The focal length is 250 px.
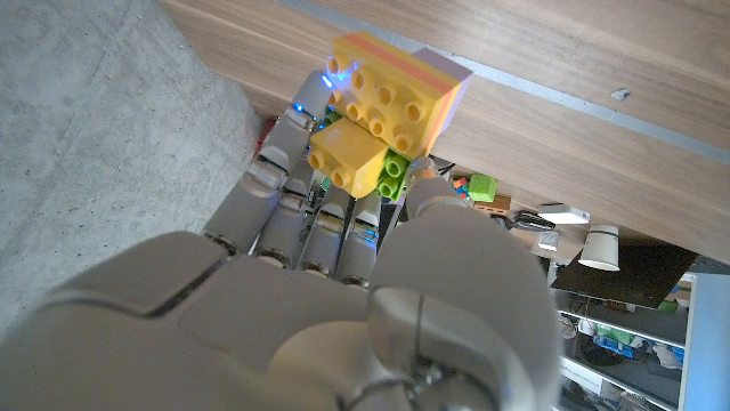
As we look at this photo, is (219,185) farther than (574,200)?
Yes

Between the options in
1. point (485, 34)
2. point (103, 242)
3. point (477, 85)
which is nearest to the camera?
point (485, 34)

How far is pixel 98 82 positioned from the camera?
0.363 meters

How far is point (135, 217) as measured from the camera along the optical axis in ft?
1.634

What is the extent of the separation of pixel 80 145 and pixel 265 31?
1.013 ft

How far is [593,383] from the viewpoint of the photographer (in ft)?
5.996

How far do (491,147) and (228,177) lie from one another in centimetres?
73.6

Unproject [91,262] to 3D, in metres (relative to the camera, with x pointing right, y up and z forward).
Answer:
(-0.467, -0.081, 0.440)

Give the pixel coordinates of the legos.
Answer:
[382,96]

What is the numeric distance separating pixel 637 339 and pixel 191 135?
103.56 inches

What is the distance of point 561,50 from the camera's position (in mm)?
265

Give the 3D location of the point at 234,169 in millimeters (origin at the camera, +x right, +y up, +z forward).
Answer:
(-409, 127, 821)

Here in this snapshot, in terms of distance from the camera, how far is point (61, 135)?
339 millimetres

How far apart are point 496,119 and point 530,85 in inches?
3.10

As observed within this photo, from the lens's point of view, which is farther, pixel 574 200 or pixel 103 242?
pixel 574 200

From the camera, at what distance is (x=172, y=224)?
2.008 ft

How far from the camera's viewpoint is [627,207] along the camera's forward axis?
516mm

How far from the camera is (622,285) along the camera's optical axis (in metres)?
0.728
